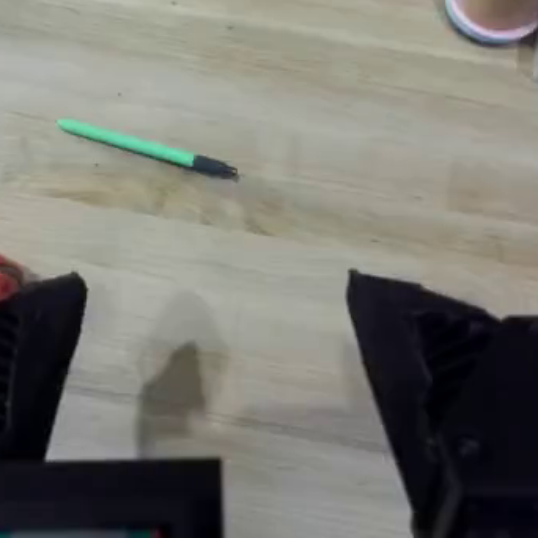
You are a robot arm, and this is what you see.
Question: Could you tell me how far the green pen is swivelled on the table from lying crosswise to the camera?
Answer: 17°

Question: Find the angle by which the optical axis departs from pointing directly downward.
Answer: 17°

